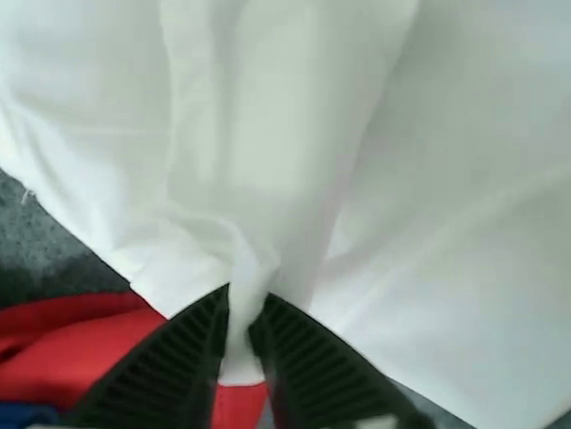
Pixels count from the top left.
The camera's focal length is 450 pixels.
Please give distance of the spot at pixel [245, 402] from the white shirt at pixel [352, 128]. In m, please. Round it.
Roughly 0.09 m in a straight line.

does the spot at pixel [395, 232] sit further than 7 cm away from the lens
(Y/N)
Y

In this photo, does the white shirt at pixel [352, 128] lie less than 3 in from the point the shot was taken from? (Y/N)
N

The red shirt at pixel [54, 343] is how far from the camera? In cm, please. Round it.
Approximately 13 cm.

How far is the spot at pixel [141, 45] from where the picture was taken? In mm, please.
About 131 mm.

